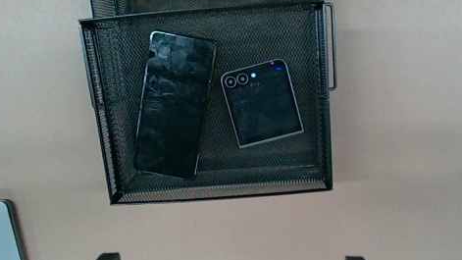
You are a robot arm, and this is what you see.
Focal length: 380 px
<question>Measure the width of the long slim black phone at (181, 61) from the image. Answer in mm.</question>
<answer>69mm</answer>
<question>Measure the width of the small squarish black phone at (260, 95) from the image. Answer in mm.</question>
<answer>71mm</answer>
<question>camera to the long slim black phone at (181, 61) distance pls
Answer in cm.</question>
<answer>40cm</answer>
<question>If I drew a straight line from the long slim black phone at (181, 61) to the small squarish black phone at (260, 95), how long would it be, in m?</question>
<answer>0.09m</answer>
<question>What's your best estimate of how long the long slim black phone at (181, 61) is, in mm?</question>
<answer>152mm</answer>
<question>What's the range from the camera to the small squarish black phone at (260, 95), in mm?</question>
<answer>400mm</answer>
